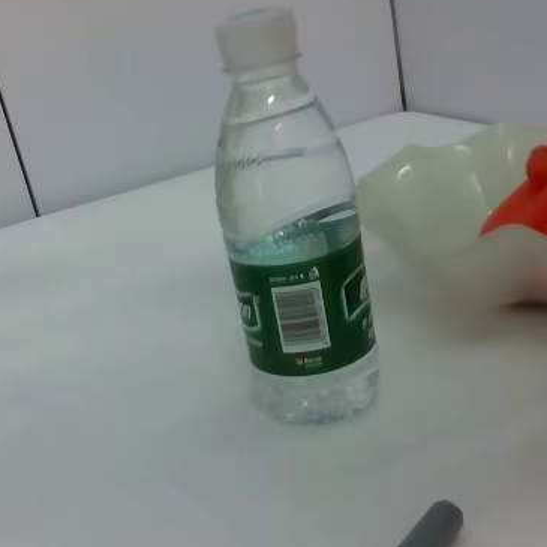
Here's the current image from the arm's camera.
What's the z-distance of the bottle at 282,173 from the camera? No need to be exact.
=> 36 centimeters
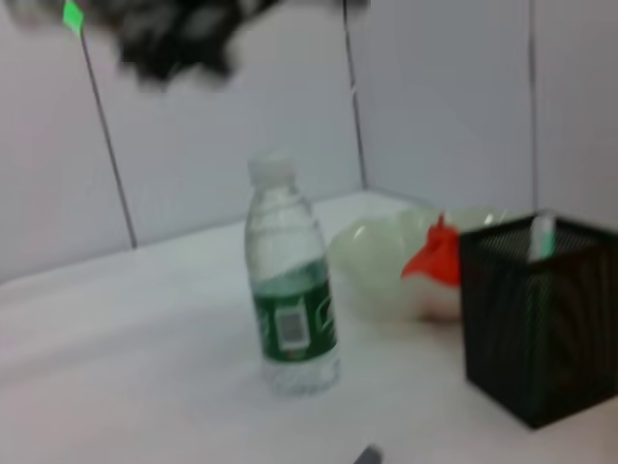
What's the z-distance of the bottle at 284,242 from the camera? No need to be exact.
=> 40 centimeters
